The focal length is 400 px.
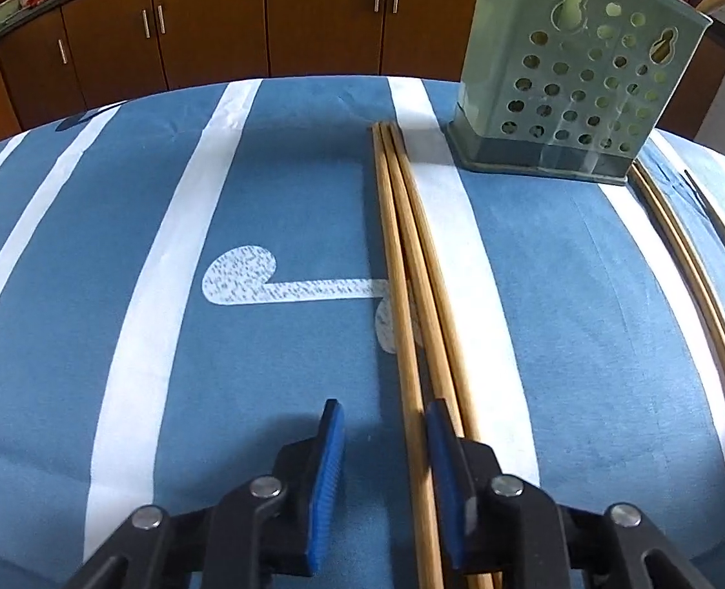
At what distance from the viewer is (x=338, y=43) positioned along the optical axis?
110.4 centimetres

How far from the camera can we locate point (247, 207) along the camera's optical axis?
18.9 centimetres

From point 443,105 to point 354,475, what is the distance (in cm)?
25.7

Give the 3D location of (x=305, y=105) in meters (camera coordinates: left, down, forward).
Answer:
(0.041, -0.134, 0.257)

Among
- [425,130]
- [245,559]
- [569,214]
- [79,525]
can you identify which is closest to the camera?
[245,559]

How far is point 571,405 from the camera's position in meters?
0.130

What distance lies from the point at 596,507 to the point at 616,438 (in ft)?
0.096

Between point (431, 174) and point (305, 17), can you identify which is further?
point (305, 17)

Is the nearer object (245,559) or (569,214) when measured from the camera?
(245,559)

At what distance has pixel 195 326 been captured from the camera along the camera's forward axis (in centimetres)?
14.6

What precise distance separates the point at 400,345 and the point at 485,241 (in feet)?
0.240

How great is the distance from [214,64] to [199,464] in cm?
137.3

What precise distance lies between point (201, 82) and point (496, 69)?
1.328 metres

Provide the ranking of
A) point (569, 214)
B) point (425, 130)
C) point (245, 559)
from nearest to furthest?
point (245, 559) → point (569, 214) → point (425, 130)

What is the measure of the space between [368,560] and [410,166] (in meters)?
0.187

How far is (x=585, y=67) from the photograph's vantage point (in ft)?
0.522

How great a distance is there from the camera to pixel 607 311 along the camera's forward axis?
158mm

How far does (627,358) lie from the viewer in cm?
14.3

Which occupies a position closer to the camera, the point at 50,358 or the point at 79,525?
the point at 79,525

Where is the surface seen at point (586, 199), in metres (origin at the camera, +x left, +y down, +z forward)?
(-0.136, -0.060, 0.210)

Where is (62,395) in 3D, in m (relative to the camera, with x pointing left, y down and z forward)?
(0.123, 0.038, 0.123)

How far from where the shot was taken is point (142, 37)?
3.163 feet

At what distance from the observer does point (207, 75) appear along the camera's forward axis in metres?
1.139
